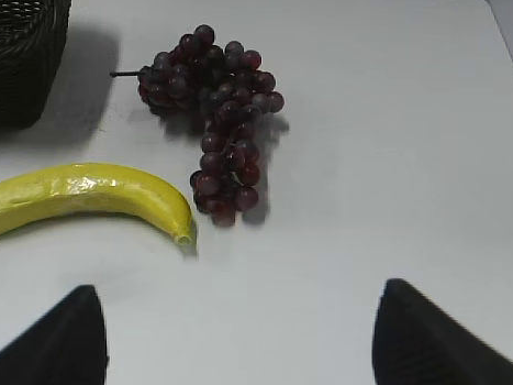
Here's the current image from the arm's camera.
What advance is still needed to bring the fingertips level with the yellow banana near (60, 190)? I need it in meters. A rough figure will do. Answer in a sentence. Depth-wise, along the approach, the yellow banana near (60, 190) lies in front of the fingers by 0.26 m.
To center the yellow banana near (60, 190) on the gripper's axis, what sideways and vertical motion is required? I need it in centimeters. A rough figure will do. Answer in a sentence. It's 12 cm left and 7 cm down in the gripper's frame.
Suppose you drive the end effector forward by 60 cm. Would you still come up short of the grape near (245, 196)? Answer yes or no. no
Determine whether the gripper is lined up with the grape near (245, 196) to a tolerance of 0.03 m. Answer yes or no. no
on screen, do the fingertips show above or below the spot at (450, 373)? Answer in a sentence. The fingertips appear above the spot at (450, 373) in the photo.
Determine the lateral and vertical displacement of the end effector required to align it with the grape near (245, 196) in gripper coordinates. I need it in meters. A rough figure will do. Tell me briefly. You'd move 0.01 m right and 0.08 m down.
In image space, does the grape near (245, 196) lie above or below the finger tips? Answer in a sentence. The grape near (245, 196) appears above the finger tips in the image.
